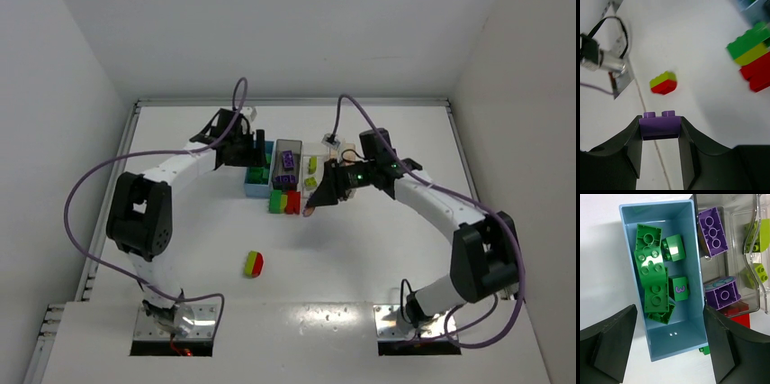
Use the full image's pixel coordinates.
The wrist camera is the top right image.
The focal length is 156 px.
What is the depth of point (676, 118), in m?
0.125
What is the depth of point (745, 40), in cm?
24.6
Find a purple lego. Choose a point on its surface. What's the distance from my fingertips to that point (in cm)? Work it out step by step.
Where the fingertips would meet: at (660, 119), depth ≈ 14.9 cm
Purple lego: at (660, 129), depth ≈ 12.2 cm
Forward = object depth − fingertip depth = 12.2 − 14.9 = -2.7 cm
Right of the fingertips ≈ 0.0 cm
Down from the fingertips ≈ 0.4 cm
Straight-line distance = √(forward² + right² + down²) = √((-2.7)² + 0.0² + 0.4²) = 2.7 cm
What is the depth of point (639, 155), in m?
0.114
